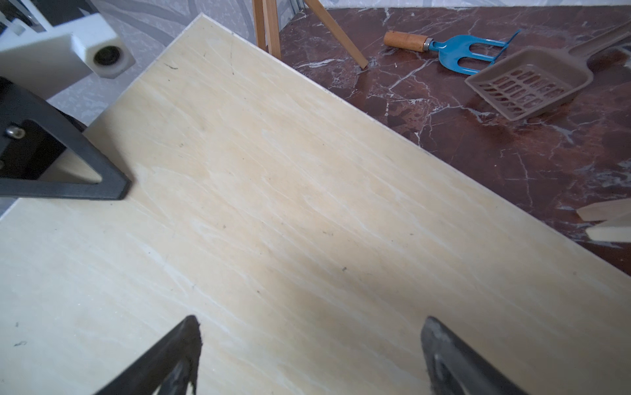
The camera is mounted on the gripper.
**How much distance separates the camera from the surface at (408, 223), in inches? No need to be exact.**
Somewhere near 6 in.

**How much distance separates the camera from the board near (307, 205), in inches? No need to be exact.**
Somewhere near 7 in.

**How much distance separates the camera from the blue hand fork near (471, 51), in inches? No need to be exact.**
Somewhere near 14 in.

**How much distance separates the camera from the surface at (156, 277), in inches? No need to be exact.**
Somewhere near 6 in.

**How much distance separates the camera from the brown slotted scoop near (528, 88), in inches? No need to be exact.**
Somewhere near 11 in.

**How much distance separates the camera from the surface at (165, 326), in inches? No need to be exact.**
Somewhere near 6 in.

